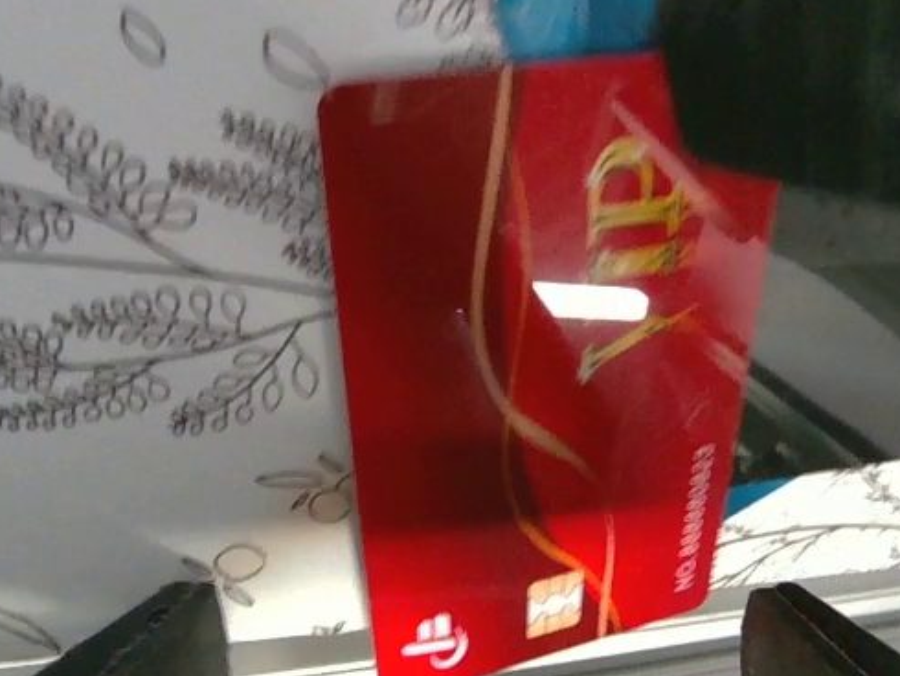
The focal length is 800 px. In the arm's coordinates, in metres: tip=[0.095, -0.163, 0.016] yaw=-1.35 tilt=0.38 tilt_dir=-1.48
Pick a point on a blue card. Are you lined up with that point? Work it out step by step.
Blue card: pixel (573, 6)
Spot straight below the gripper: (451, 554)
Gap right in the image ≈ 0.015 m
Gap up in the image ≈ 0.066 m
Image right, in the arm's axes = (cos(yaw), sin(yaw)) = (cos(-1.35), sin(-1.35)) = (0.219, -0.976)
Image up, in the arm's axes = (-sin(yaw), cos(yaw)) = (0.976, 0.219)
Move = gap right × image right + gap up × image up = 0.015 × (0.219, -0.976) + 0.066 × (0.976, 0.219) = (0.068, 0.000) m
Goal = tip + move = (0.095, -0.163) + (0.068, 0.000) = (0.163, -0.163) m
Length of the move = √(0.068² + 0.000²) = 0.068 m
Lined up (within 0.02 m)? 0.068 ≥ 0.02, so no
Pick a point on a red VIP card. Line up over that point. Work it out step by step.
Red VIP card: pixel (551, 250)
Spot straight below the gripper: (451, 554)
Gap right in the image ≈ 0.013 m
Gap up in the image ≈ 0.041 m
Image right, in the arm's axes = (cos(yaw), sin(yaw)) = (cos(-1.35), sin(-1.35)) = (0.219, -0.976)
Image up, in the arm's axes = (-sin(yaw), cos(yaw)) = (0.976, 0.219)
Move = gap right × image right + gap up × image up = 0.013 × (0.219, -0.976) + 0.041 × (0.976, 0.219) = (0.043, -0.004) m
Goal = tip + move = (0.095, -0.163) + (0.043, -0.004) = (0.138, -0.167) m
Length of the move = √(0.043² + (-0.004)²) = 0.043 m
Lined up already (within 0.02 m)? 0.043 ≥ 0.02, so no
